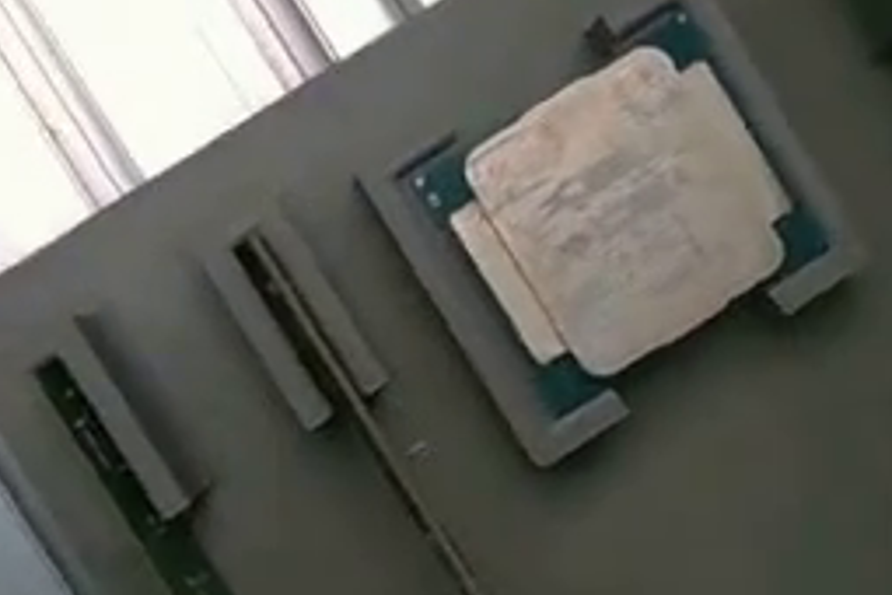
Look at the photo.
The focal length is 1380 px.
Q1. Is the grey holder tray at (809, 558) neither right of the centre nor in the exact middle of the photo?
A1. no

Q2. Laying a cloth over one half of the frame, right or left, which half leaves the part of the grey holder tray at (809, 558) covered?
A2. right

